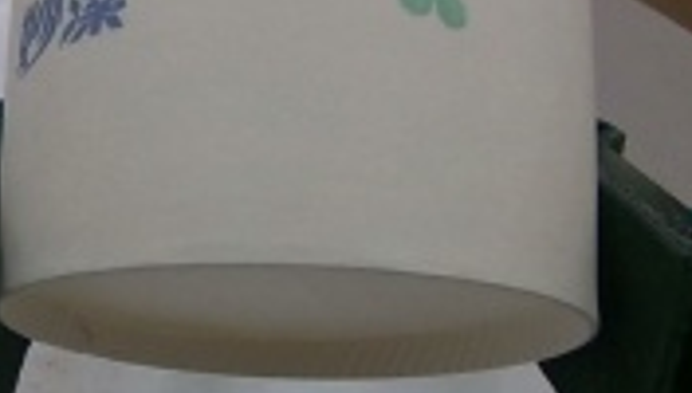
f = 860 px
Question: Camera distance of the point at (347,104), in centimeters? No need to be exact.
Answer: 6

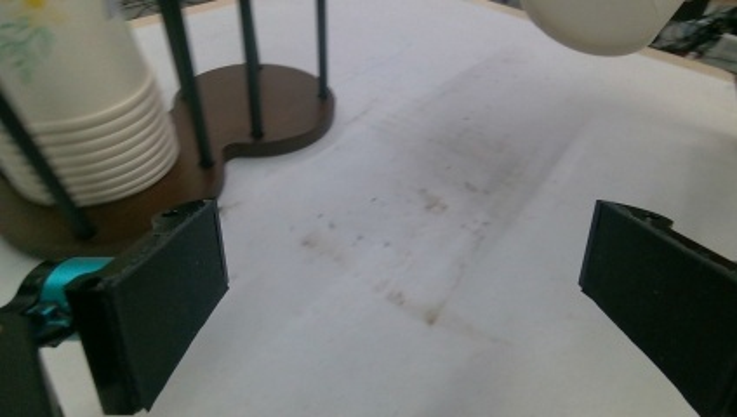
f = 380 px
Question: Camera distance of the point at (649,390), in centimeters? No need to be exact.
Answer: 15

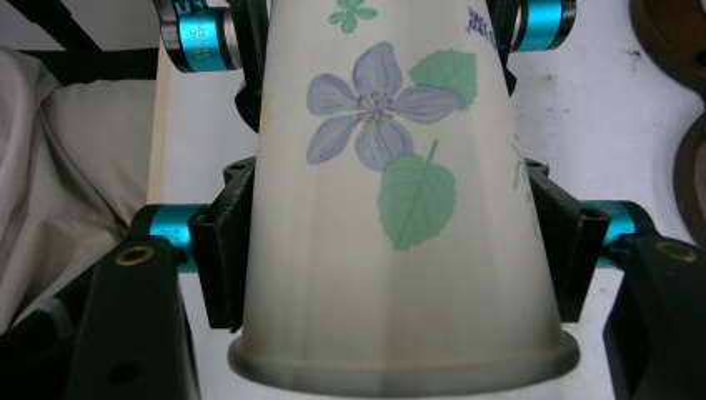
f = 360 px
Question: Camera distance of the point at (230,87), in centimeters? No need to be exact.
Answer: 20

